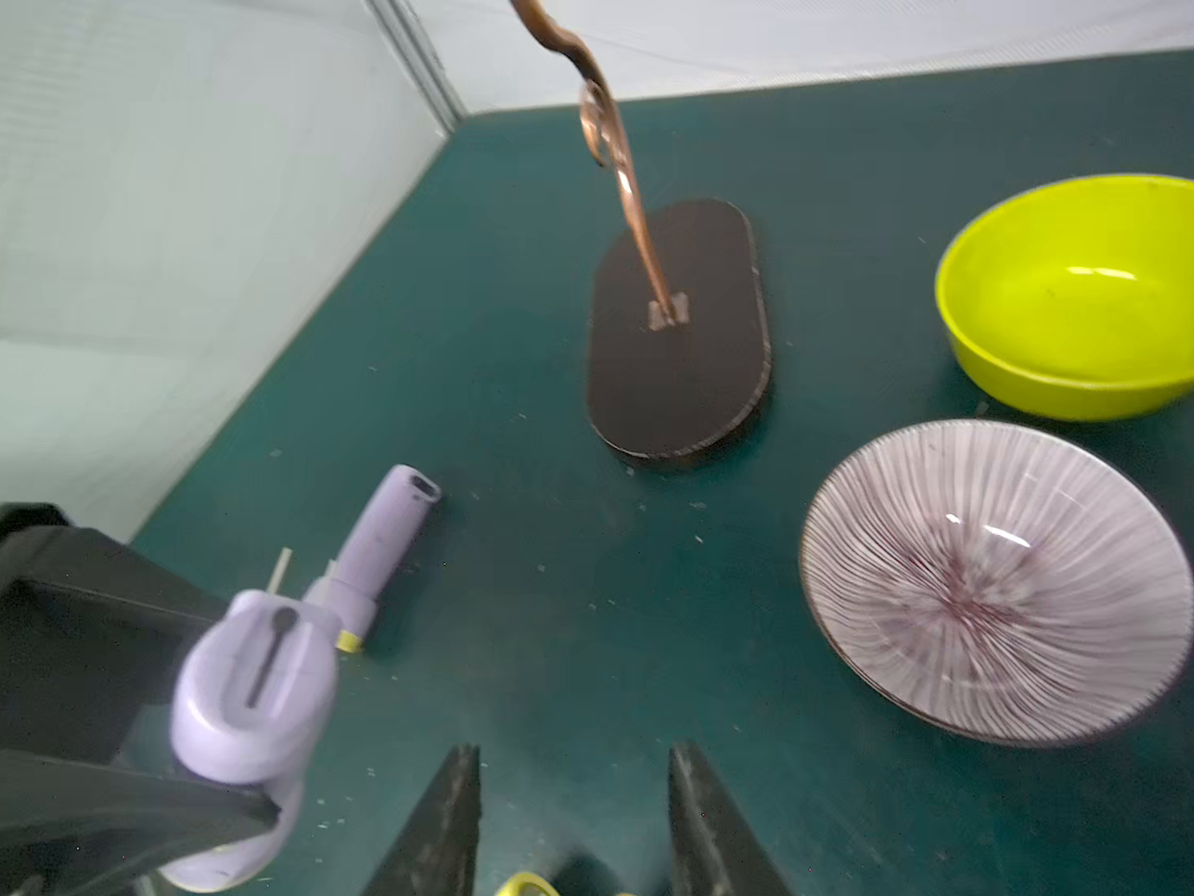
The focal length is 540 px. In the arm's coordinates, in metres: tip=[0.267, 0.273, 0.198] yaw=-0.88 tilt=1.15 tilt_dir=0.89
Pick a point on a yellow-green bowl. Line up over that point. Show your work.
Yellow-green bowl: pixel (1112, 288)
Where the gripper would land: (744, 848)
Error right in the image ≈ 0.227 m
Error up in the image ≈ 0.216 m
Image right, in the arm's axes = (cos(yaw), sin(yaw)) = (cos(-0.88), sin(-0.88)) = (0.637, -0.771)
Image up, in the arm's axes = (-sin(yaw), cos(yaw)) = (0.771, 0.637)
Move = error right × image right + error up × image up = 0.227 × (0.637, -0.771) + 0.216 × (0.771, 0.637) = (0.311, -0.037) m
Target = tip + move = (0.267, 0.273) + (0.311, -0.037) = (0.578, 0.236) m
Length of the move = √(0.311² + (-0.037)²) = 0.313 m
Lined up before moving (within 0.02 m)? 0.313 ≥ 0.02, so no
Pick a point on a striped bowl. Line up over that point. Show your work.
Striped bowl: pixel (1000, 577)
Where the gripper would land: (744, 848)
Error right in the image ≈ 0.126 m
Error up in the image ≈ 0.087 m
Image right, in the arm's axes = (cos(yaw), sin(yaw)) = (cos(-0.88), sin(-0.88)) = (0.637, -0.771)
Image up, in the arm's axes = (-sin(yaw), cos(yaw)) = (0.771, 0.637)
Move = error right × image right + error up × image up = 0.126 × (0.637, -0.771) + 0.087 × (0.771, 0.637) = (0.147, -0.042) m
Target = tip + move = (0.267, 0.273) + (0.147, -0.042) = (0.414, 0.231) m
Length of the move = √(0.147² + (-0.042)²) = 0.153 m
Lined up before moving (within 0.02 m)? 0.153 ≥ 0.02, so no
